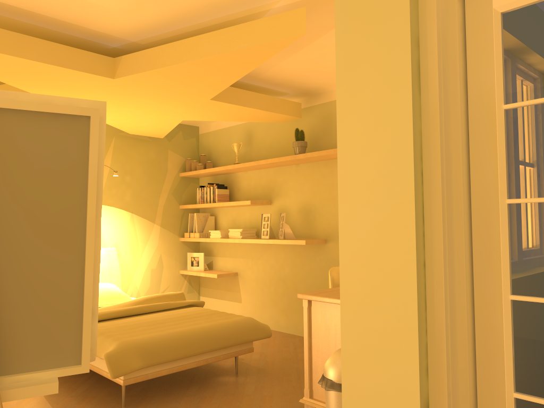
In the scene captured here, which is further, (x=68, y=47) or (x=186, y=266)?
(x=186, y=266)

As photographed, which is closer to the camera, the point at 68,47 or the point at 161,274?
the point at 68,47

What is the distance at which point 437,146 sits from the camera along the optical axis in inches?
65.9

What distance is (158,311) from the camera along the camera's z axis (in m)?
3.89

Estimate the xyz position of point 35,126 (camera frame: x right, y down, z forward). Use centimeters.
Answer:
(-56, -18, 111)

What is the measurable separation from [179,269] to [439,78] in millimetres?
4637

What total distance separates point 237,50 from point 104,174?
2964 millimetres

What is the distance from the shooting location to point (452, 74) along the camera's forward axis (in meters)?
1.73

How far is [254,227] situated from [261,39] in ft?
9.34

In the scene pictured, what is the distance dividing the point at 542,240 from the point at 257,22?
191 cm

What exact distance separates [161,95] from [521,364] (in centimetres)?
307

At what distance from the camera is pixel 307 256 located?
469 cm

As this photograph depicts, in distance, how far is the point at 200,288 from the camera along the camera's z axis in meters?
5.99

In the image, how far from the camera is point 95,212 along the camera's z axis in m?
1.20

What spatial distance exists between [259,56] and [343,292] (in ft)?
5.41

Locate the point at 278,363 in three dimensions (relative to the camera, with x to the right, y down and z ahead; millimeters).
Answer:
(54, 1290, 3807)

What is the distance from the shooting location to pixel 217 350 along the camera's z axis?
3.30m

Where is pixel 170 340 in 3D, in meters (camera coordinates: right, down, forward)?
(-0.65, 0.87, 3.01)

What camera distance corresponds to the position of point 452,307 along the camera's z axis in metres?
1.67

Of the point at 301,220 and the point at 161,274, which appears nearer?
the point at 301,220

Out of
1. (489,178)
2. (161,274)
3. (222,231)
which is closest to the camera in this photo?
(489,178)

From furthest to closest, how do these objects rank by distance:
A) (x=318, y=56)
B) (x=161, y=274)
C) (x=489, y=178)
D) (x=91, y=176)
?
(x=161, y=274) → (x=318, y=56) → (x=489, y=178) → (x=91, y=176)

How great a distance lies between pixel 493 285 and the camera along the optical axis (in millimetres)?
1648
